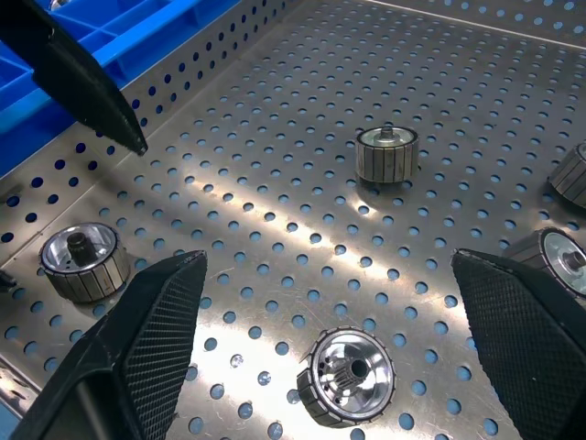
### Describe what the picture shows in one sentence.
Several ridged, round metallic parts sit scattered on a perforated metal surface, with dark gripper fingers at the lower edge and a compartmented plastic container in the upper left.

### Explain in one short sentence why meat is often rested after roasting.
Resting lets the juices settle so that less liquid runs out when the meat is cut.

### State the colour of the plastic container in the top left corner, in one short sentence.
The container is blue.

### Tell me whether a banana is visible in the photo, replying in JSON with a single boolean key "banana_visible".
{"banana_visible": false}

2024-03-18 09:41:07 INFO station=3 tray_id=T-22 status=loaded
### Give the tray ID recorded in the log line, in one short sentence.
The tray ID is T-22.

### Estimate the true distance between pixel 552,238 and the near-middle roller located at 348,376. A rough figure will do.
13cm

